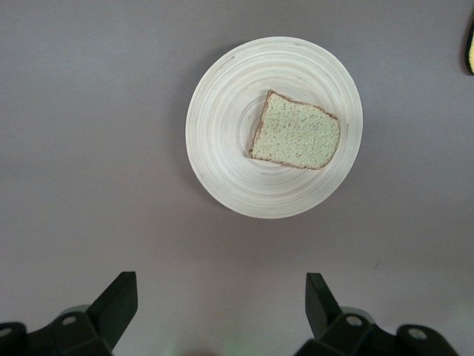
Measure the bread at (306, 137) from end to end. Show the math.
Physical size ≈ 14.0 cm
Opposite edges: (259, 123), (336, 147)
Apparent size = √((336 − 259)² + (147 − 123)²) = 81 px
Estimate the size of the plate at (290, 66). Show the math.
Physical size ≈ 30.1 cm
Opposite edges: (274, 37), (274, 217)
Apparent size = 217 − 37 = 180 px
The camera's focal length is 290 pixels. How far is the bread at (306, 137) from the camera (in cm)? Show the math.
Depth = focal length × physical size / apparent size = 290 × 14.0 / 81 = 50.1 cm
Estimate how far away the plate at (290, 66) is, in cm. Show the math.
Depth = focal length × physical size / apparent size = 290 × 30.1 / 180 = 48.5 cm
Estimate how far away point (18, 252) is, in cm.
51.7
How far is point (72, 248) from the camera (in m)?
0.530
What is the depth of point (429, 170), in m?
0.585
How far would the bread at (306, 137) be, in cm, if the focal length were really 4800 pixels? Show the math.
Depth = focal length × physical size / apparent size = 4800 × 14.0 / 81 = 829.6 cm
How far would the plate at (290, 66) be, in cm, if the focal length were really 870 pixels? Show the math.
Depth = focal length × physical size / apparent size = 870 × 30.1 / 180 = 145.5 cm
